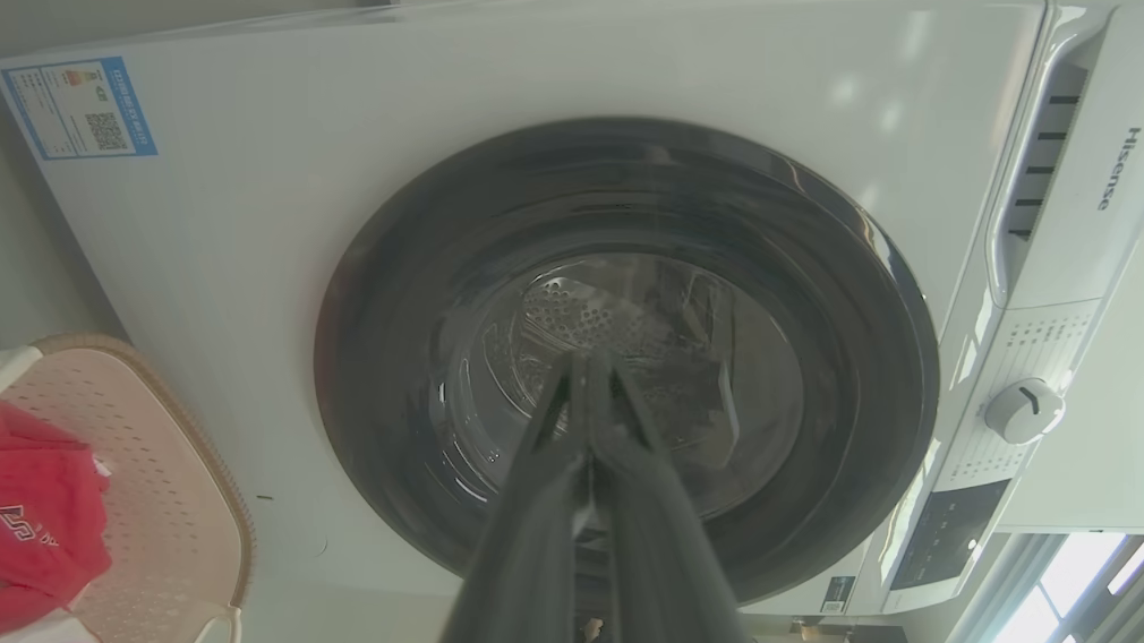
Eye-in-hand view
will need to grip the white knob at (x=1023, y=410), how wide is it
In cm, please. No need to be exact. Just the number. 6
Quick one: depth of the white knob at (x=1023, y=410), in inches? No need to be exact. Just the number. 18
